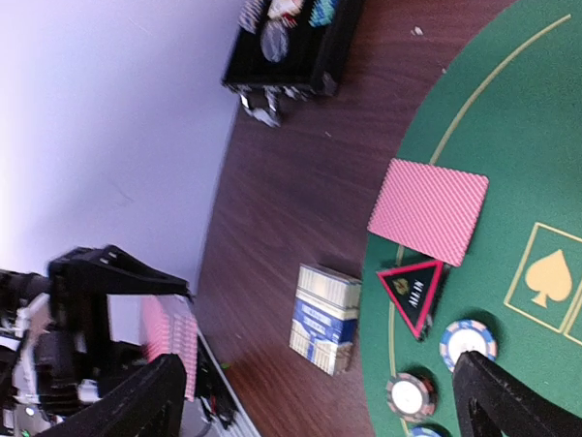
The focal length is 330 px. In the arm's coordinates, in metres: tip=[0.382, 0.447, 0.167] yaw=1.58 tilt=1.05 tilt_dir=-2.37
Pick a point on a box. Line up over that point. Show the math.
Box: at (325, 315)
Where the gripper would land: (497, 320)
Error right in the picture: about -0.151 m
Error up in the picture: about 0.004 m
Picture right, in the arm's axes = (cos(yaw), sin(yaw)) = (cos(1.58), sin(1.58)) = (-0.009, 1.000)
Picture up, in the arm's axes = (-sin(yaw), cos(yaw)) = (-1.000, -0.009)
Move = error right * picture right + error up * picture up = -0.151 * (-0.009, 1.000) + 0.004 * (-1.000, -0.009) = (-0.003, -0.151) m
Target = tip + move = (0.382, 0.447) + (-0.003, -0.151) = (0.379, 0.296) m
Distance to move = sqrt((-0.003)^2 + (-0.151)^2) = 0.151 m
Lined up before the move (within 0.02 m)? 0.151 >= 0.02, so no
